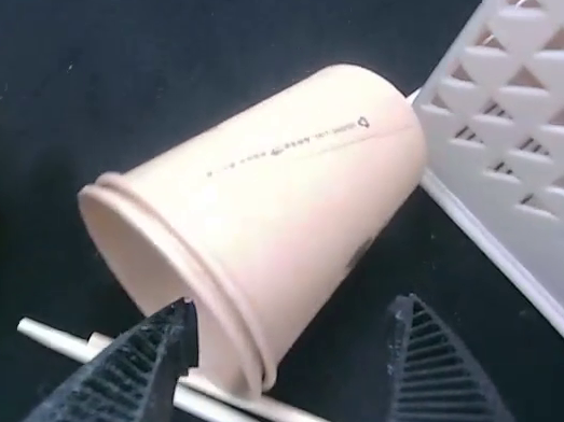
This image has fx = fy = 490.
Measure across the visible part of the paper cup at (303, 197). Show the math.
Real size ≈ 11.0 cm
Edges: (143, 312), (416, 117)
Size in pixels = √((416 − 143)² + (312 − 117)²) = 335 px
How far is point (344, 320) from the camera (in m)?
0.173
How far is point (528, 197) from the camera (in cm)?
16.4
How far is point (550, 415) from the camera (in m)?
0.172
